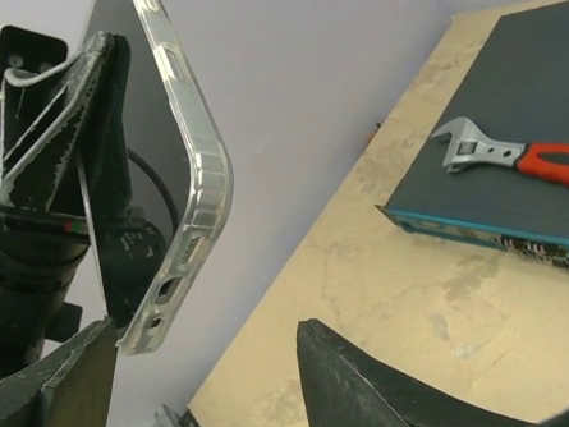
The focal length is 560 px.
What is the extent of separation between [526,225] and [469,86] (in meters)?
0.23

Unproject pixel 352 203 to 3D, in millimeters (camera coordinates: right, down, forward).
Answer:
(89, -14, 777)

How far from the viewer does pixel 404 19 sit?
855 millimetres

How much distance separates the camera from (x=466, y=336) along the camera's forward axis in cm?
53.2

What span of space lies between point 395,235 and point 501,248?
14.4cm

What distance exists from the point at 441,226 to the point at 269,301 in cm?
28.4

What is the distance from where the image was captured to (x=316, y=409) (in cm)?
12.4

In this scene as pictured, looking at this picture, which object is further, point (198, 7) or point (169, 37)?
point (198, 7)

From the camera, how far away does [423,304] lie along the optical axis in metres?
0.59

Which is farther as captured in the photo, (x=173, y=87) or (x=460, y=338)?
(x=460, y=338)

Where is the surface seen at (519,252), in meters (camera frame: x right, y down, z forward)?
(0.208, 0.035, 0.527)

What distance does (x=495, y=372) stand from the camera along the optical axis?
49.2cm

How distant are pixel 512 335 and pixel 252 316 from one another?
1.225 feet

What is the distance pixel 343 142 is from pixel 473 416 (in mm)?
776

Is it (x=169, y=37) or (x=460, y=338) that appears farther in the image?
(x=460, y=338)

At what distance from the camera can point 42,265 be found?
0.883 feet

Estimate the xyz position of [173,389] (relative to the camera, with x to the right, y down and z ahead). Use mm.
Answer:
(-162, 254, 792)

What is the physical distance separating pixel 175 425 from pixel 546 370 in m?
0.49

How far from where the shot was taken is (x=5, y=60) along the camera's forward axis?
29.8cm

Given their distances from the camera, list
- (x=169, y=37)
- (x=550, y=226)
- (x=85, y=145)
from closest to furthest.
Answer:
1. (x=169, y=37)
2. (x=85, y=145)
3. (x=550, y=226)

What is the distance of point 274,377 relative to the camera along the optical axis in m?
0.68

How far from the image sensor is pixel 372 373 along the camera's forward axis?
0.330ft

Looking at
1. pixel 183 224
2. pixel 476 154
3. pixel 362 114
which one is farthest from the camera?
pixel 362 114
